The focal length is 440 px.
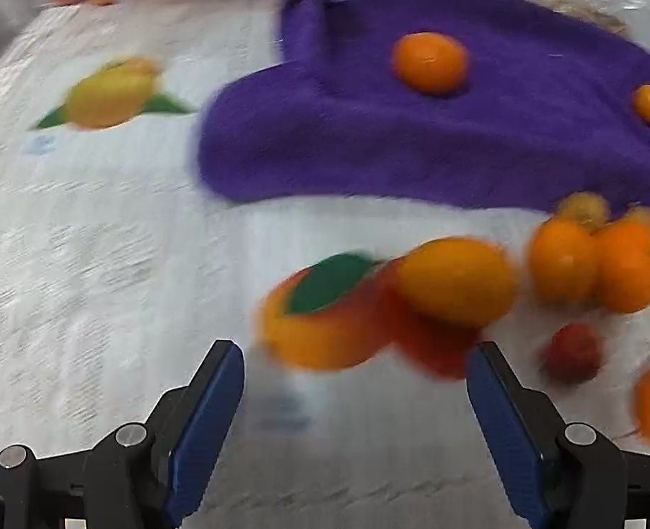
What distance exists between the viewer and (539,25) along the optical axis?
0.29 m

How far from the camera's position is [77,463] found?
71 mm

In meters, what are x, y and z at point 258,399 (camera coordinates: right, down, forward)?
(-0.021, 0.042, 0.130)

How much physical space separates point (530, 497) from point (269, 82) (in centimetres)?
16.0

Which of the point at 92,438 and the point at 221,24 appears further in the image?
the point at 221,24

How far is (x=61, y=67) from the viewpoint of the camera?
0.21m

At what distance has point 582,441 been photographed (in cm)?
6.7

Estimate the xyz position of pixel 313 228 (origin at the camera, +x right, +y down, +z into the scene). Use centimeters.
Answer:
(-0.4, -1.4, 17.0)

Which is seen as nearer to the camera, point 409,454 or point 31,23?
point 409,454

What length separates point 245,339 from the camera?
14.1 centimetres

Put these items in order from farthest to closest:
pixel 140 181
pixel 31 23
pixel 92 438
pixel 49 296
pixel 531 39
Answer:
pixel 531 39
pixel 31 23
pixel 140 181
pixel 49 296
pixel 92 438

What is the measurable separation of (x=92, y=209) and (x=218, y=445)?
0.12m

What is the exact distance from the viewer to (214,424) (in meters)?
0.09

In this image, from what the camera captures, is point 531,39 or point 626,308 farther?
point 531,39

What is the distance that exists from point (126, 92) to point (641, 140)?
1.118ft

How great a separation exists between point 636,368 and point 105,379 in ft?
0.68

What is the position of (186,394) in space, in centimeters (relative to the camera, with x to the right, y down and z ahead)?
(-3.1, 2.9, 9.1)

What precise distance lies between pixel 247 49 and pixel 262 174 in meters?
0.12

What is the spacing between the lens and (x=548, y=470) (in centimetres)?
6.5

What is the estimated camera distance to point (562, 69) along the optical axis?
284 mm

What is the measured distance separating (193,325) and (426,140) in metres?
0.11

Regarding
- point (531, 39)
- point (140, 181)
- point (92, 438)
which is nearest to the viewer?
point (92, 438)

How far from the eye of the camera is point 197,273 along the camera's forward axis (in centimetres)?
15.2
